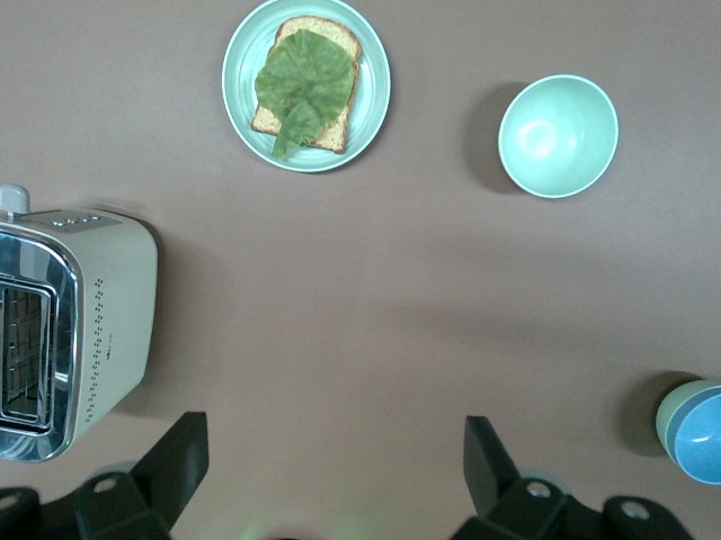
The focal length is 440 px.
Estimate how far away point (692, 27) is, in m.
0.516
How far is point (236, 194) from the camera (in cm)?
56.7
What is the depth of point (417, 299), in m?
0.594
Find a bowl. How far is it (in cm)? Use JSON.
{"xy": [559, 126], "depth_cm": 53.0}
